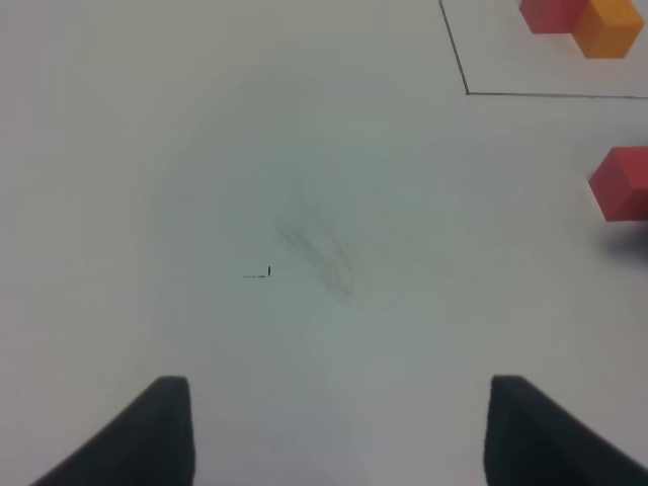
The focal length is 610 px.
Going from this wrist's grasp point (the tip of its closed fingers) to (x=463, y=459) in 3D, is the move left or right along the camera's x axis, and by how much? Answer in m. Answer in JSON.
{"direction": "right", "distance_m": 0.074}

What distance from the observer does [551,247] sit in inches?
18.08

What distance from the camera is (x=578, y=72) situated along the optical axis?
0.588 m

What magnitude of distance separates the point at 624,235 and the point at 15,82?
502mm

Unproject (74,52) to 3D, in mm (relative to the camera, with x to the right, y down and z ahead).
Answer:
(-223, -170, 541)

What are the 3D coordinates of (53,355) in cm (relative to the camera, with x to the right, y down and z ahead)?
(-16.9, 6.7, 37.9)

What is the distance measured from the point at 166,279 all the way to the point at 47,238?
0.297 ft

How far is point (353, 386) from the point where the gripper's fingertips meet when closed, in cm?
26.4

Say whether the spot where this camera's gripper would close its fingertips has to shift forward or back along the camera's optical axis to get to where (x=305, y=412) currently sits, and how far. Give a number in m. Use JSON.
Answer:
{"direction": "forward", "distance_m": 0.245}

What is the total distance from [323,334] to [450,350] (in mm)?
83

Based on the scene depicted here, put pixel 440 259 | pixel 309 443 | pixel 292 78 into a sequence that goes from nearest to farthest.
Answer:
1. pixel 309 443
2. pixel 440 259
3. pixel 292 78

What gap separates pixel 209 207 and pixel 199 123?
0.294 ft

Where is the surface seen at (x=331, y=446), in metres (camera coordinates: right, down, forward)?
(0.001, 0.116, 0.359)

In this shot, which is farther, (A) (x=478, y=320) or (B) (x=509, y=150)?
(B) (x=509, y=150)

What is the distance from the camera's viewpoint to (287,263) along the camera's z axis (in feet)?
1.414

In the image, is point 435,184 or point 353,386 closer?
point 353,386

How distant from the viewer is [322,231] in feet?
1.477

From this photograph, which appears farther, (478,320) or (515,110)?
(515,110)

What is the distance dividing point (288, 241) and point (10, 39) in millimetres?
323

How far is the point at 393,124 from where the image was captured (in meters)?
0.525

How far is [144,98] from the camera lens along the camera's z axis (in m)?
0.516

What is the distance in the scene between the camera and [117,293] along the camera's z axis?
0.408m

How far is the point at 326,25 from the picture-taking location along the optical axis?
0.596 metres

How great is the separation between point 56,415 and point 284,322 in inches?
5.66

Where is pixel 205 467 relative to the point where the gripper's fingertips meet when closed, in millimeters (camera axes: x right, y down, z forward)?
(-73, 93, 222)

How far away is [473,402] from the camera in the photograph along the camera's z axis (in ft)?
1.251

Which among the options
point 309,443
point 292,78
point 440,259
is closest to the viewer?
point 309,443
